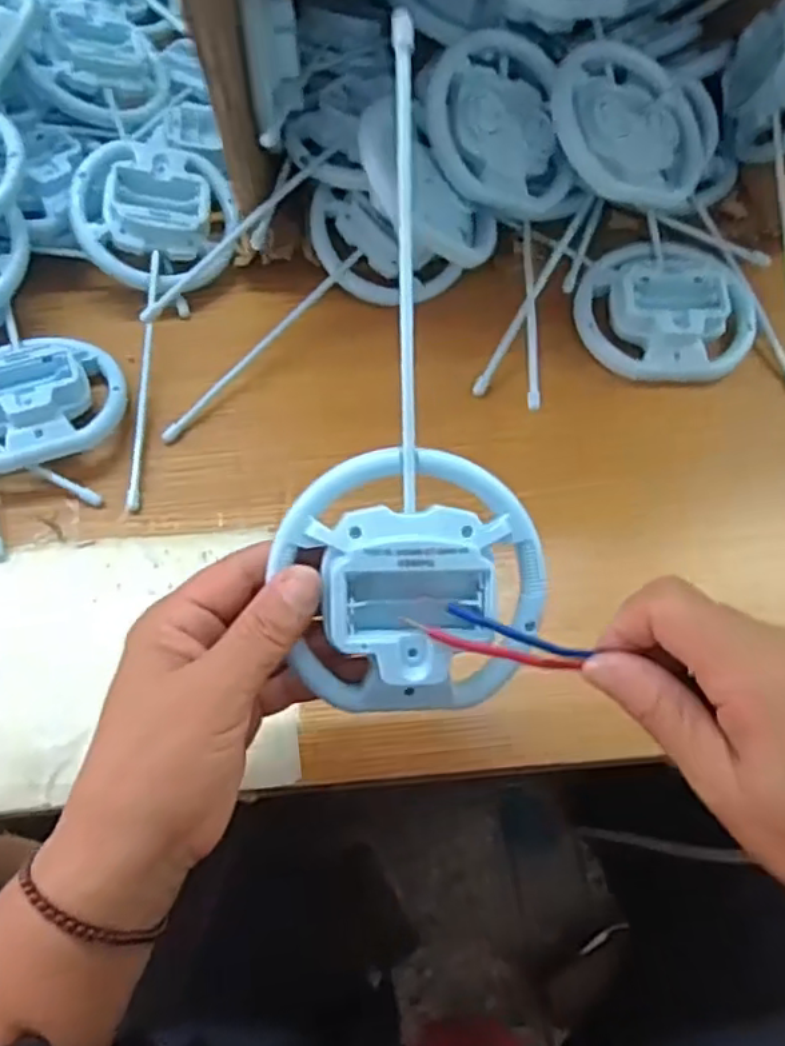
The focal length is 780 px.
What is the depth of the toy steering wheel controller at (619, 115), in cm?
46.3
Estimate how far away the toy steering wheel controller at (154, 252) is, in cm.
48.0
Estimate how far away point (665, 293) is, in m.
0.46
